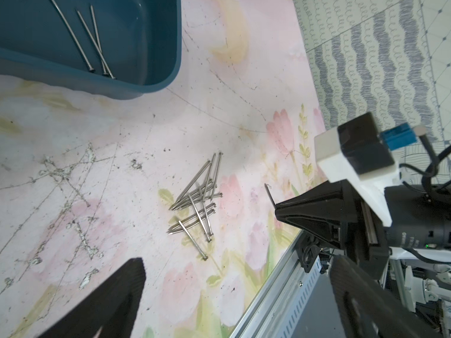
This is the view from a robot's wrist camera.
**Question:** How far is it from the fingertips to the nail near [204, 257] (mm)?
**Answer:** About 203 mm.

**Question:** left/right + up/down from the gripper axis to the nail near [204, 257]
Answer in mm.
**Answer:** Left: 45 mm, down: 154 mm.

